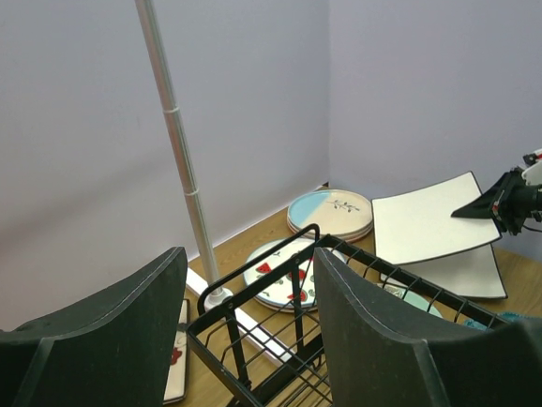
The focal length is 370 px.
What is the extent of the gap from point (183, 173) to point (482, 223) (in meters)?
0.54

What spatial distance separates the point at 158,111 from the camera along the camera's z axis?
0.68 meters

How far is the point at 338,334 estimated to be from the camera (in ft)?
0.32

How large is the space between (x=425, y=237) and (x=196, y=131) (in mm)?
495

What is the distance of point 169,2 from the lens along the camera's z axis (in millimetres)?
627

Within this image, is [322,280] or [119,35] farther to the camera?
[119,35]

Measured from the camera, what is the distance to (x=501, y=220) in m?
0.63

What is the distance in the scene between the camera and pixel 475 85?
0.75 m

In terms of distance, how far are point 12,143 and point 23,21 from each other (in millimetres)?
172

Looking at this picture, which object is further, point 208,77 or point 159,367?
point 208,77

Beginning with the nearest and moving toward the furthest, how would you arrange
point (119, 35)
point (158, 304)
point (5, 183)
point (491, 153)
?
1. point (158, 304)
2. point (5, 183)
3. point (119, 35)
4. point (491, 153)

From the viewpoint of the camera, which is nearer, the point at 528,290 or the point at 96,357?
the point at 96,357

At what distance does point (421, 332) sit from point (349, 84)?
956mm

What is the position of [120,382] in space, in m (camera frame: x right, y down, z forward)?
(-0.034, 0.040, 0.081)

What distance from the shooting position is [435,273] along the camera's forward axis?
0.70m

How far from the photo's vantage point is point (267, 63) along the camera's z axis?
2.687 feet

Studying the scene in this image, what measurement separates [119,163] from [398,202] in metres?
0.57

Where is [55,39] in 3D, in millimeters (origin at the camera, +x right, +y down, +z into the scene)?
(-316, -240, 530)

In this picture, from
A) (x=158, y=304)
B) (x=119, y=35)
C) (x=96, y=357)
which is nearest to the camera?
(x=96, y=357)

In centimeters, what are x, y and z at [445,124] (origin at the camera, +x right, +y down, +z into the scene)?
(38.7, -17.5, 81.8)

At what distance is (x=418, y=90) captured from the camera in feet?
2.72

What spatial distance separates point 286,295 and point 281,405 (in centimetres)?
21.2

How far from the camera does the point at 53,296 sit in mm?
644
